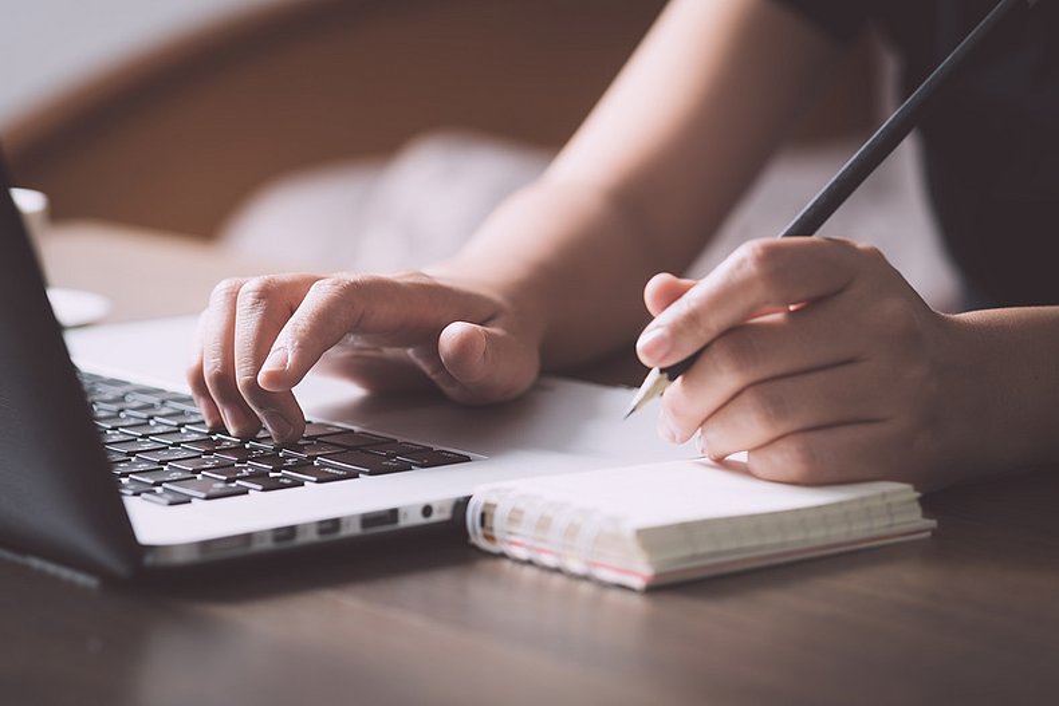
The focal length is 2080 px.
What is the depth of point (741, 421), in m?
0.641
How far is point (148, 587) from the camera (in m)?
0.579
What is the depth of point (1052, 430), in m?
0.705
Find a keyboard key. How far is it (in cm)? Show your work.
Location: (365, 462)
Edges: (317, 460), (410, 466)
Size in pixels = √((410 − 317)² + (466 − 460)²) = 93 px
Physical size ≈ 3.0 cm
Depth = focal length × physical size / size in pixels = 2080 × 3.0 / 93 = 67.1 cm
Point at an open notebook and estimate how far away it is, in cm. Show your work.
Location: (684, 520)
Edges: (467, 520), (929, 520)
Size in pixels = 929 − 467 = 462 px
Physical size ≈ 13.5 cm
Depth = focal length × physical size / size in pixels = 2080 × 13.5 / 462 = 60.8 cm
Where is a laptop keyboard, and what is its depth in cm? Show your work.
Location: (227, 461)
Edges: (101, 434), (465, 461)
Size in pixels = √((465 − 101)² + (461 − 434)²) = 365 px
Physical size ≈ 11.8 cm
Depth = focal length × physical size / size in pixels = 2080 × 11.8 / 365 = 67.2 cm
